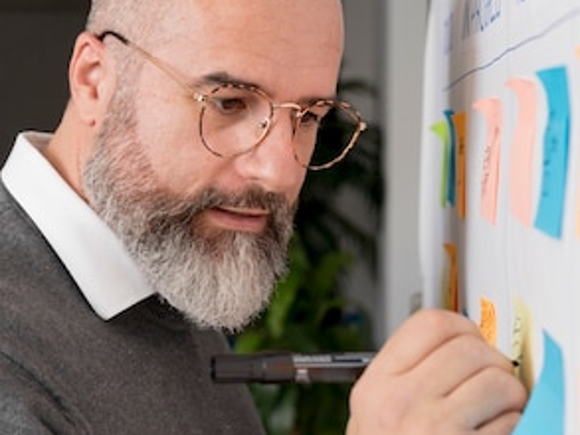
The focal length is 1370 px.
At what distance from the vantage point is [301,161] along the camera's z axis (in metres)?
1.10

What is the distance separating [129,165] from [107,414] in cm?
21

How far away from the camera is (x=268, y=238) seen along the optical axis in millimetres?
1171

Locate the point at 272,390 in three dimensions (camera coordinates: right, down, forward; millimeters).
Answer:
(-61, 594, 4699)

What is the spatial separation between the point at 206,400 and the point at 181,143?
0.33m

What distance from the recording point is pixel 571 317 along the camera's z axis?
62 centimetres

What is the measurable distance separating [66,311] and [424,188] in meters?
0.45

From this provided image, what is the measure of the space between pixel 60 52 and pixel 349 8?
5.49m

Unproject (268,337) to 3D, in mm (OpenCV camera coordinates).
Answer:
(-73, 401, 4589)

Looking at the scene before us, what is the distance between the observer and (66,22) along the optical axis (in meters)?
12.2

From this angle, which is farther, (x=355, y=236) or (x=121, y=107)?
(x=355, y=236)

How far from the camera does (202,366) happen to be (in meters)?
1.35

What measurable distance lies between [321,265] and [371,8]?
2.88 m

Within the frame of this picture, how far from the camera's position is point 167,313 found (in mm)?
1290

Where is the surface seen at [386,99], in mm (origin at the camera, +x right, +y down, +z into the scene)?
(364, -442, 5136)

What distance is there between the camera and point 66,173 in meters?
1.28

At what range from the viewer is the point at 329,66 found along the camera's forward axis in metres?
1.09

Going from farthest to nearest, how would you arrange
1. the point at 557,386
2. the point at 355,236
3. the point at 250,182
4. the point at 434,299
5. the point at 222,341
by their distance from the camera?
1. the point at 355,236
2. the point at 222,341
3. the point at 434,299
4. the point at 250,182
5. the point at 557,386

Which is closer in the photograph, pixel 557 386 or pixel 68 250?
pixel 557 386

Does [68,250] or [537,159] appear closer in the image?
[537,159]

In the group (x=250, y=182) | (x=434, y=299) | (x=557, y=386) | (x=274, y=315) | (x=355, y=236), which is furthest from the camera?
(x=355, y=236)

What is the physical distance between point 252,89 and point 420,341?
339mm

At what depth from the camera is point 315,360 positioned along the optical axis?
104 cm
